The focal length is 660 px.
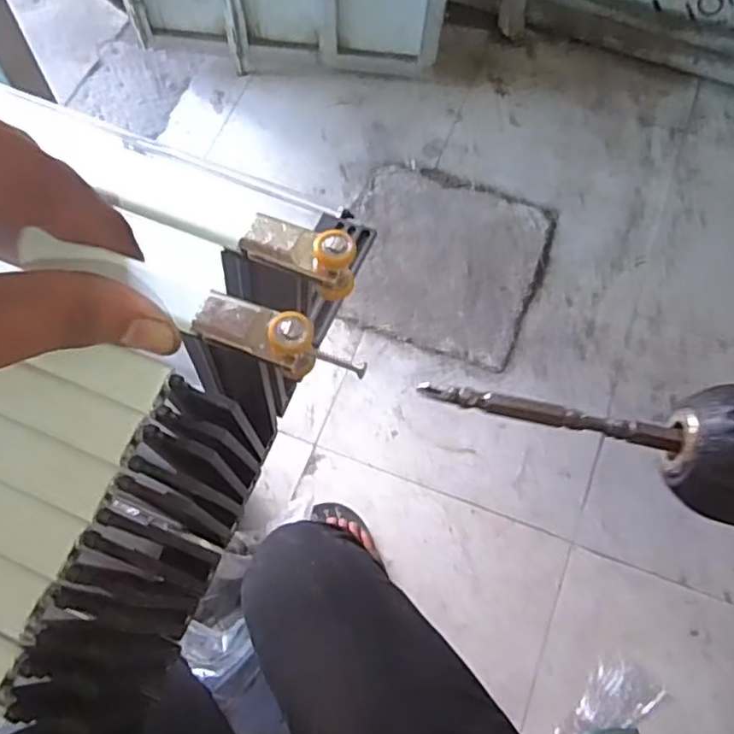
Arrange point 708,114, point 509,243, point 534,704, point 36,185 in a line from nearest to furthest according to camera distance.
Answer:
point 36,185 < point 534,704 < point 509,243 < point 708,114

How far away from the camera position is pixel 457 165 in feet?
4.977

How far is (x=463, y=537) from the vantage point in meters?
1.176

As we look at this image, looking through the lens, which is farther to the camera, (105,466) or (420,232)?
(420,232)

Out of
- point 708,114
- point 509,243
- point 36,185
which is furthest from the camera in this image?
point 708,114

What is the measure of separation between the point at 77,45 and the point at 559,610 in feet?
6.110

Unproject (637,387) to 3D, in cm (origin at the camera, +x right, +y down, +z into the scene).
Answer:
(51.3, 4.4, 129.9)

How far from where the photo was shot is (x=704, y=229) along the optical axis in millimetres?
1452

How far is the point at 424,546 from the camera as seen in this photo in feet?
3.835

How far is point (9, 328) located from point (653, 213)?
151.2 centimetres

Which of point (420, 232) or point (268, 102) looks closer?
point (420, 232)

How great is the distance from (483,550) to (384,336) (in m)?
0.463

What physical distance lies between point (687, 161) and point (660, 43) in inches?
11.26

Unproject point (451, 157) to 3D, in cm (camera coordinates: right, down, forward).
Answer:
(18.4, -46.1, 152.6)

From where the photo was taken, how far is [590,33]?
1.619m

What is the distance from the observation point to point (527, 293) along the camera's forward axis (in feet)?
4.570

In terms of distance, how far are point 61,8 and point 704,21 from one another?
1656 mm

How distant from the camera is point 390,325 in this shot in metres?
1.365

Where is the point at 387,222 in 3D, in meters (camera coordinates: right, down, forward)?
(0.040, -0.304, 1.450)

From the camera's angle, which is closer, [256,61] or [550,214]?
[550,214]

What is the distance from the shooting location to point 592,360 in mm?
1331

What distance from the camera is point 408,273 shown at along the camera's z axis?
1.414 m

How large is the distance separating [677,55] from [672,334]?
68.6 cm
